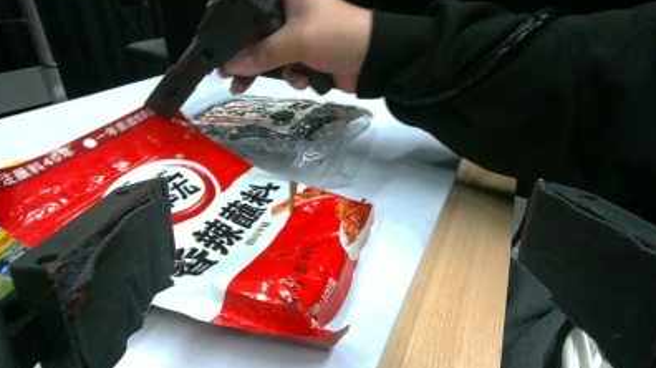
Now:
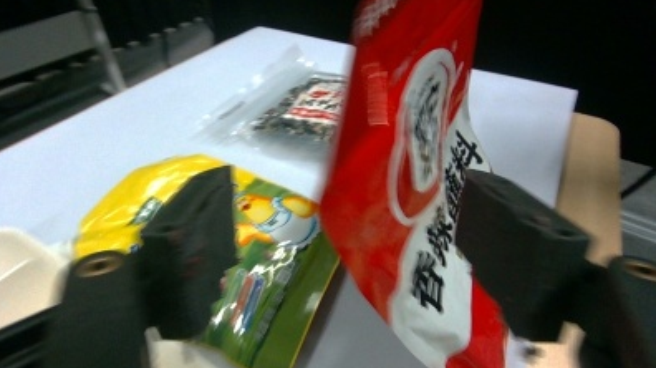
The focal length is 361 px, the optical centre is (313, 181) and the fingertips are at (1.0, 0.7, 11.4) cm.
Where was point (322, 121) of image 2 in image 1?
[226, 124]
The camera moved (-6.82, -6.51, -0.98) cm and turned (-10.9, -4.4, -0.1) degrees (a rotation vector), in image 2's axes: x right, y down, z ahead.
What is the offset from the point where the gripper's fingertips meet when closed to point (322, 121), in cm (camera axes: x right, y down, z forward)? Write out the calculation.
Match in image 1: (226, 124)
Lens distortion: small
With the camera's turn undone = (226, 124) rotated by (10.9, 4.4, 0.1) degrees = (252, 52)
Parallax in x = 252 - 322 = -70 px
Pixels from centre = 252 - 313 = -61 px
Depth = (focal length * move right - pixels from centre * move ahead) / parallax = (361 * (-6.82) - (-61) * (-0.98)) / (-70) = (-2462.02 - 59.78) / (-70) = -2521.8 / (-70) = 36.0 cm
Right of the camera = (x - centre x) * depth / focal length = (322 - 313) * 36.0 / 361 = 0.9 cm
Down from the camera = (y - centre y) * depth / focal length = (121 - 181) * 36.0 / 361 = -6.0 cm
Offset = (right, down, depth) - fingertips = (0.9, -6.0, 36.0) - (1.0, 0.7, 11.4) = (-0.1, -6.7, 24.6) cm
Is that point where the fingertips would close? no
